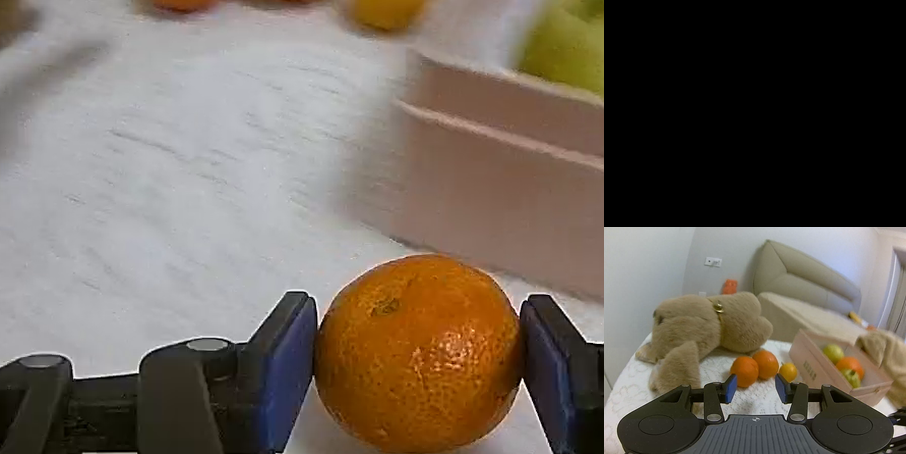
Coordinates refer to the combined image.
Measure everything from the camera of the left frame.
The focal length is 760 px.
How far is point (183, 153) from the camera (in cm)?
23.5
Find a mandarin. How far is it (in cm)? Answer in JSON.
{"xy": [417, 357], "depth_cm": 11.4}
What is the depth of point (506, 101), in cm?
17.0
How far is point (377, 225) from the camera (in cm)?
21.8
